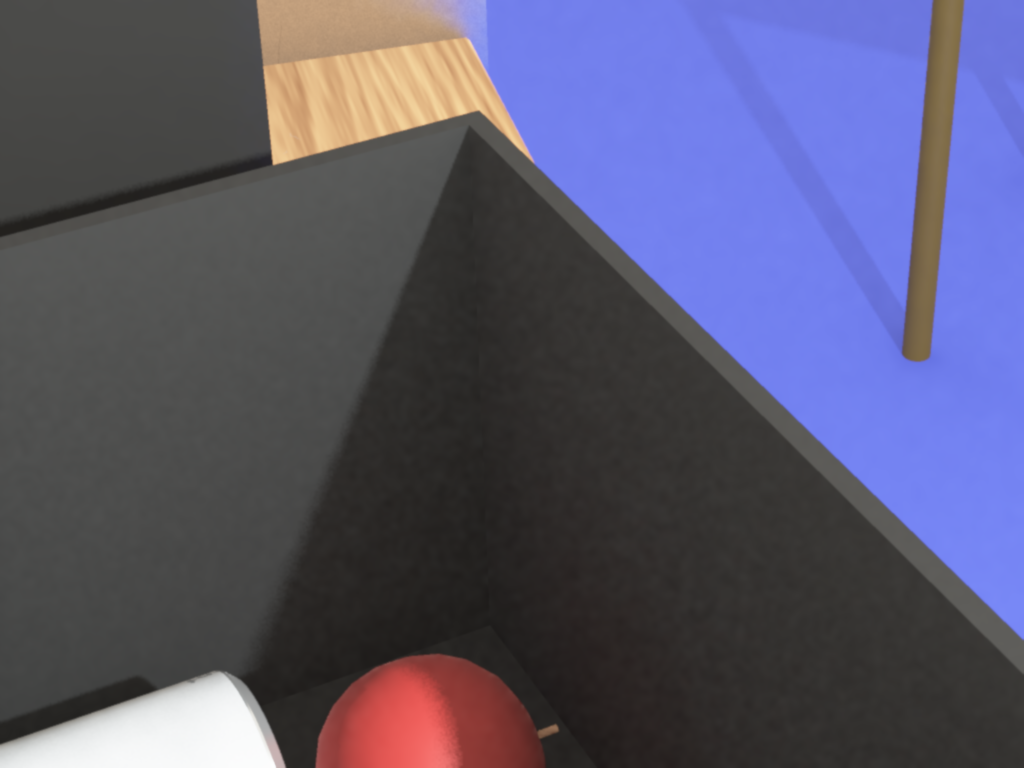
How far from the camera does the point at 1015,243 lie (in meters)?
2.432

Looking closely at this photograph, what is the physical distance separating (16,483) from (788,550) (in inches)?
10.34

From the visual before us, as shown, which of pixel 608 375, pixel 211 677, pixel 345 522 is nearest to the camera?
pixel 608 375

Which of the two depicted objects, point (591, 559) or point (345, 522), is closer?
point (591, 559)

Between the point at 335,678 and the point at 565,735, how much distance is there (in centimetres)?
9.0

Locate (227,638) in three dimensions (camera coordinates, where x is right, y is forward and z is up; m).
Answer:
(-0.101, 0.827, -0.090)

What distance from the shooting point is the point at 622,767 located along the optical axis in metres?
0.799

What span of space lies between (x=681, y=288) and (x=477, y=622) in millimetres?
1522

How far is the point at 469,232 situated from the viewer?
782 millimetres

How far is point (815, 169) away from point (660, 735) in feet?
6.112

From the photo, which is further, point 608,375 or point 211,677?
point 211,677

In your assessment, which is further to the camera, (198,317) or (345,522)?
(345,522)

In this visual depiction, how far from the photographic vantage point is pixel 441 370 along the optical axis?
2.649ft

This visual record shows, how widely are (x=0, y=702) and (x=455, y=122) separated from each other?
25.2cm

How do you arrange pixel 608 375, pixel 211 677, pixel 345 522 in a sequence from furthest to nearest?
pixel 345 522 > pixel 211 677 > pixel 608 375

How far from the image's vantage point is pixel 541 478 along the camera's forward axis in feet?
2.593

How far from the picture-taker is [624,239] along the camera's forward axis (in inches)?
96.78

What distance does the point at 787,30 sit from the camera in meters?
2.836

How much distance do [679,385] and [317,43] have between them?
0.643 m

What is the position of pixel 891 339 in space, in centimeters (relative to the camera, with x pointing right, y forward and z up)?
(37.4, 229.6, 4.4)

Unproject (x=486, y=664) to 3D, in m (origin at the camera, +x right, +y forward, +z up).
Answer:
(-0.009, 0.867, -0.104)

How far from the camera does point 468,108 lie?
122.0cm

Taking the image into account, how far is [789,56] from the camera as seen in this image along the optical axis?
2.781 meters
